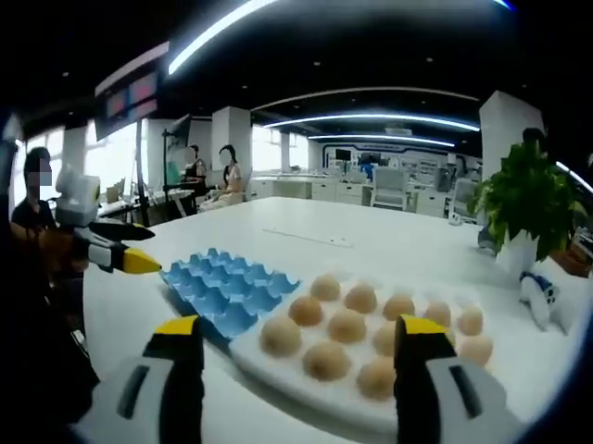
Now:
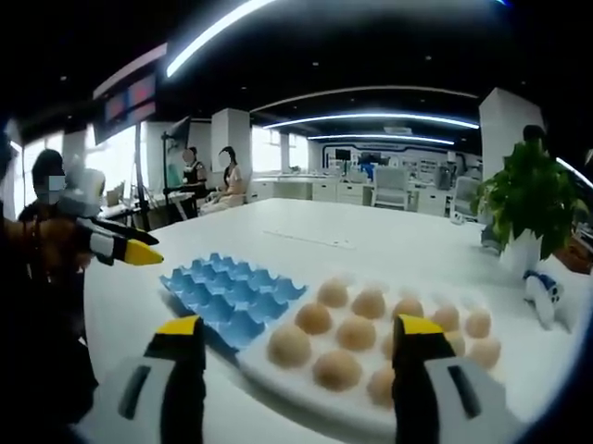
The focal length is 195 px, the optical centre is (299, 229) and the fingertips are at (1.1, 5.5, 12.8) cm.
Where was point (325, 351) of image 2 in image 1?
[316, 342]
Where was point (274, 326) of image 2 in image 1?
[267, 318]
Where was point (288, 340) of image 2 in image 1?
[280, 332]
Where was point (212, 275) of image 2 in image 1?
[209, 269]
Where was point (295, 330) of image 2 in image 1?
[287, 322]
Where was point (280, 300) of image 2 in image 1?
[274, 293]
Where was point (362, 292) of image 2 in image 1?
[355, 288]
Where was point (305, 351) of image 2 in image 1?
[296, 342]
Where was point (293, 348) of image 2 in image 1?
[284, 339]
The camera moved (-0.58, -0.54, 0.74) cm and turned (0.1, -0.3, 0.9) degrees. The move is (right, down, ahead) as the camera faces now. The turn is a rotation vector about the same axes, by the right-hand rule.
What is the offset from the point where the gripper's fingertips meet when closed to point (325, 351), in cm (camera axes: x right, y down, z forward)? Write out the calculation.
In image 1: (316, 342)
Lens distortion: too large to triangulate
Estimated depth ≈ 16.0 cm
Right of the camera ≈ 2.6 cm
Down from the camera ≈ 11.8 cm
Offset = (right, down, depth) - fingertips = (2.6, 11.8, 16.0) - (1.1, 5.5, 12.8) = (1.5, 6.3, 3.2) cm
Is that point where the fingertips would close? no
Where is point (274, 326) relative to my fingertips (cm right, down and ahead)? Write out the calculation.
In image 1: (267, 318)
Lens distortion: small
With the camera's turn undone = (267, 318) rotated by (-0.1, 0.3, -0.9) degrees = (269, 319)
Parallax in y = 319 - 326 = -7 px, too small to triangulate
Estimated depth ≈ 19.4 cm
Right of the camera ≈ -2.7 cm
Down from the camera ≈ 10.7 cm
Offset = (right, down, depth) - fingertips = (-2.7, 10.7, 19.4) - (1.1, 5.5, 12.8) = (-3.8, 5.2, 6.6) cm
Is that point where the fingertips would close? no
